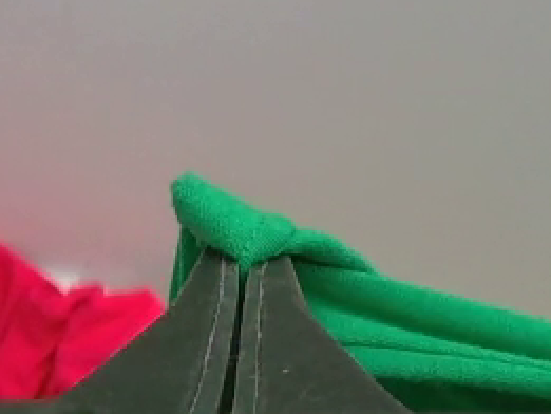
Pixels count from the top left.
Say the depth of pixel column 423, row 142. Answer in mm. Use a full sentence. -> The depth of pixel column 423, row 142 is 659 millimeters.
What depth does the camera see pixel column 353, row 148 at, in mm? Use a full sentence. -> In camera coordinates, pixel column 353, row 148 has a depth of 666 millimeters.
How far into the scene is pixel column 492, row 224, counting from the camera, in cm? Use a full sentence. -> Pixel column 492, row 224 lies at roughly 70.8 centimeters from the camera.
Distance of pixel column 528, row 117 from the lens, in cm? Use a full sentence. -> In camera coordinates, pixel column 528, row 117 has a depth of 64.0 centimeters.
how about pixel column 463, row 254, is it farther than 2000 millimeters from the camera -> No
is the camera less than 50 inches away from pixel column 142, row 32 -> Yes
